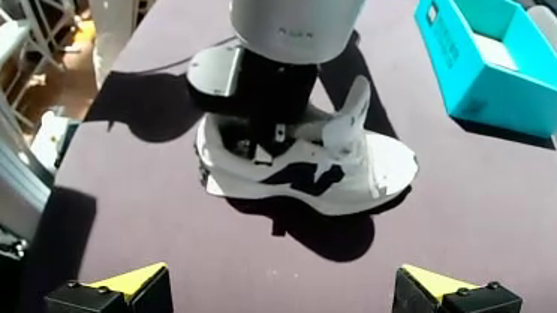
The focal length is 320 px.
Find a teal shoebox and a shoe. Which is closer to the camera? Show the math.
Teal shoebox: pixel (500, 75), depth ≈ 42.7 cm
Shoe: pixel (342, 168), depth ≈ 37.1 cm
Comparison: 37.1 < 42.7
Answer: shoe
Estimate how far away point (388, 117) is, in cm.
51.5
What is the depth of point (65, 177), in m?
0.396
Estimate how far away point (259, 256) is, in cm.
37.2
